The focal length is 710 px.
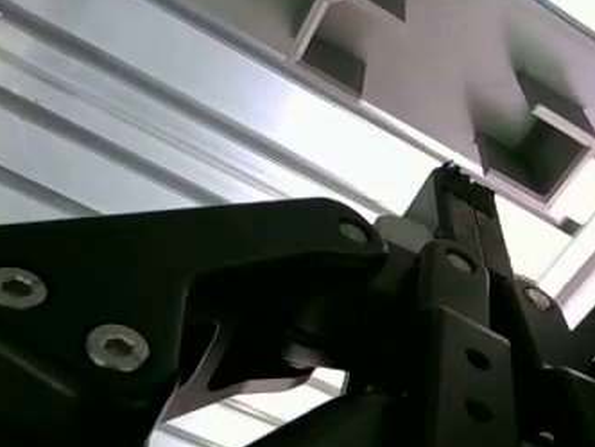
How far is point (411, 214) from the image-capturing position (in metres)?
0.159

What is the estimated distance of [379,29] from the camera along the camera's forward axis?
0.303m

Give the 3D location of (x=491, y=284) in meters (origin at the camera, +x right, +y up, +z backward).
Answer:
(0.036, -0.011, -0.129)

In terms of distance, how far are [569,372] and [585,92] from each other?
23.7 cm

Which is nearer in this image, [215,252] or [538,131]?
[215,252]

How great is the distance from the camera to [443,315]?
3.89 inches

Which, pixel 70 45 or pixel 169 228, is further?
pixel 70 45

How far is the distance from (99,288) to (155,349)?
1.1 centimetres

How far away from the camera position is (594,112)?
0.308 meters

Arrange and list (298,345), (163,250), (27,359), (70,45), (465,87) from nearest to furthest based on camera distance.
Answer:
1. (27,359)
2. (163,250)
3. (298,345)
4. (465,87)
5. (70,45)

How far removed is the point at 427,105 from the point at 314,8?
7.7 centimetres

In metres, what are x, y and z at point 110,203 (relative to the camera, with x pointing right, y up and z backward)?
(-0.092, 0.009, -0.369)

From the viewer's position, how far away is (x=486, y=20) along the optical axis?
29.5 cm

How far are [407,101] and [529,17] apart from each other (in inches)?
2.47

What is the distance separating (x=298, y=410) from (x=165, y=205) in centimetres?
14.7

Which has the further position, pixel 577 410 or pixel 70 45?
pixel 70 45

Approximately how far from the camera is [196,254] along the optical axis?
0.321 ft

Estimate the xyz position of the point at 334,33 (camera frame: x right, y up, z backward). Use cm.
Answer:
(1.6, 8.0, -30.5)

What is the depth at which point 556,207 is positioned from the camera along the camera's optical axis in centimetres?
34.0

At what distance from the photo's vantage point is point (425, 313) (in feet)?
0.333

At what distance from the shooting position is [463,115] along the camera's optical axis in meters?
0.317

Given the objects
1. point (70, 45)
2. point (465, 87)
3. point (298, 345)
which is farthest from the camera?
point (70, 45)

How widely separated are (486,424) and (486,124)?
254 millimetres
